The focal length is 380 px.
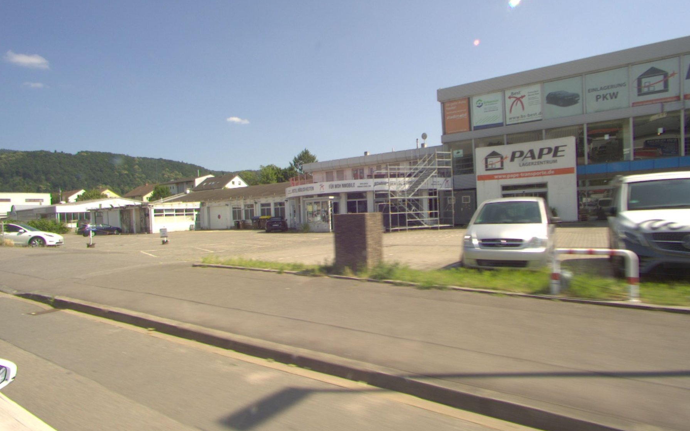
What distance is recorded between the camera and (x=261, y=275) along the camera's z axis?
316 inches

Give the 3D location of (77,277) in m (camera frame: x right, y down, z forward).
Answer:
(-6.43, 1.43, 9.25)

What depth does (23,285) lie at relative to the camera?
9016mm

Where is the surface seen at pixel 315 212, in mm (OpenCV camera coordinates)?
(-2330, -219, 29919)

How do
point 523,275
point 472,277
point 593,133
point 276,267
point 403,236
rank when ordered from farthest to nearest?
point 593,133, point 403,236, point 276,267, point 472,277, point 523,275

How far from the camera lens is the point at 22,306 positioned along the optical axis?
714 cm

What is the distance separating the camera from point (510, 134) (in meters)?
28.4

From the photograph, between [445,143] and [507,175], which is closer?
[507,175]

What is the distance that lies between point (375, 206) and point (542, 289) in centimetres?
2235

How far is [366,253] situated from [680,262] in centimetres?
495

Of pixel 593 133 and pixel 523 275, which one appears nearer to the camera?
pixel 523 275

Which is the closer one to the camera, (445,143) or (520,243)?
(520,243)

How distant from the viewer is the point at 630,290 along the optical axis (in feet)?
17.8

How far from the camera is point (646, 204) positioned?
7671 mm

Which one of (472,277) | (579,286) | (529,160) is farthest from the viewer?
(529,160)

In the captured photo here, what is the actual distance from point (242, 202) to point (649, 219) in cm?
4576

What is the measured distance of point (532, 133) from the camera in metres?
29.6

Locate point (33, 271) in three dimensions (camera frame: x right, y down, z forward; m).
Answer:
(-8.58, 1.49, 10.62)

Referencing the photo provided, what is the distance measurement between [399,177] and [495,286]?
78.2 ft

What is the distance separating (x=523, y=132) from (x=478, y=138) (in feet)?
10.8

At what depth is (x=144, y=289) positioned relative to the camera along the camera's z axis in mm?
7454

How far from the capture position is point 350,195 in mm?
30525

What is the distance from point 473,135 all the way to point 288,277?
85.0 feet
